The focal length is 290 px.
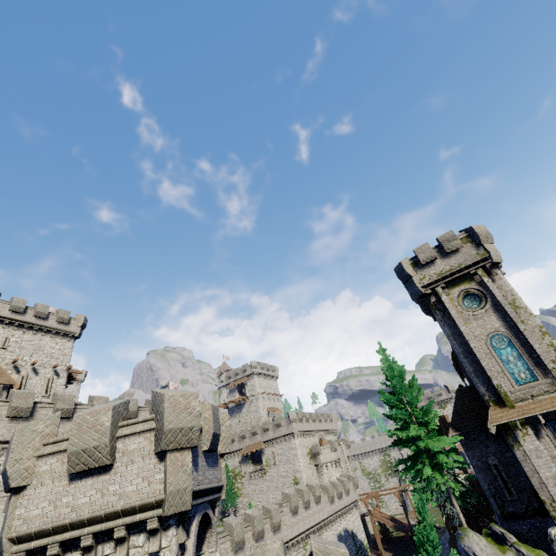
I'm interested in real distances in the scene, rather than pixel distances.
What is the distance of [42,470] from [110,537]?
3.26 metres

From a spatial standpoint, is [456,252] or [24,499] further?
[456,252]

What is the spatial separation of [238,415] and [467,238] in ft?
207

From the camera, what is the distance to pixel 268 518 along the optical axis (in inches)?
1152

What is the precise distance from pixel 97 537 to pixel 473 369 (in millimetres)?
24402

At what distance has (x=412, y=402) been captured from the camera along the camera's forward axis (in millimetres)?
21317

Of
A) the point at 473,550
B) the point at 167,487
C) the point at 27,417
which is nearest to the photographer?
the point at 167,487

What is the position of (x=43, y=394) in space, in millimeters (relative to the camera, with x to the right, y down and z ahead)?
(-27910, 13882, 34108)

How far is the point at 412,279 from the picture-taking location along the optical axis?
26077 mm

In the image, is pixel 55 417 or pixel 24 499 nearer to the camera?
pixel 24 499

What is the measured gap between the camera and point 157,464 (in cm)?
953

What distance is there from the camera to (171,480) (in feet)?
30.2

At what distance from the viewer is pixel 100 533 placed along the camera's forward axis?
9012mm

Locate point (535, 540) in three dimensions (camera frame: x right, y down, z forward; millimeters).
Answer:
(16790, 17091, 18370)

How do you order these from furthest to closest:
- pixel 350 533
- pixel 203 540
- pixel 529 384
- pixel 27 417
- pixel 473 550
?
pixel 350 533
pixel 27 417
pixel 529 384
pixel 473 550
pixel 203 540

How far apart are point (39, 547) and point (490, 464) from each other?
2701cm

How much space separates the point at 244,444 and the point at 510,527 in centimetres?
4920

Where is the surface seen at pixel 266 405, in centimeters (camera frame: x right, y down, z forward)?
(-266, 3104, 6909)

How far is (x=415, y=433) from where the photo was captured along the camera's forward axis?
66.5 ft

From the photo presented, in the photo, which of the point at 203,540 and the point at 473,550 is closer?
the point at 203,540

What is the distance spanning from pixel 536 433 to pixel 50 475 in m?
26.4

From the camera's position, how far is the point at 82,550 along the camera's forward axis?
881 cm

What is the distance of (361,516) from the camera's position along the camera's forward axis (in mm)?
50911
